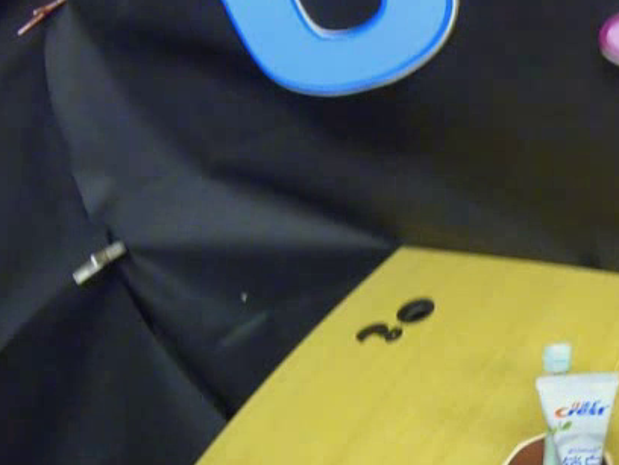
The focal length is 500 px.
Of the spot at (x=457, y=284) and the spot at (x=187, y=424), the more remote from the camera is the spot at (x=187, y=424).
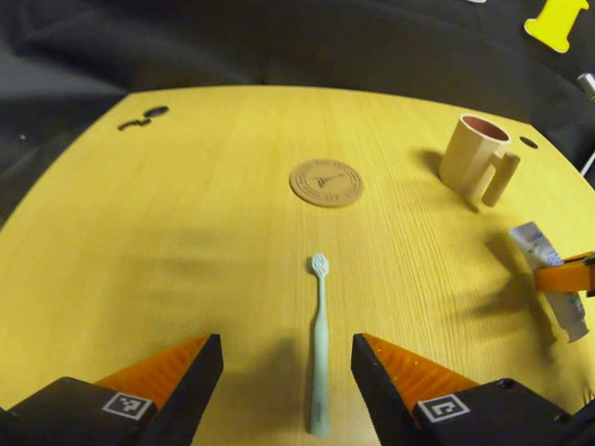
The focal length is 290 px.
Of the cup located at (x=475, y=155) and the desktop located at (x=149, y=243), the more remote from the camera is the cup.
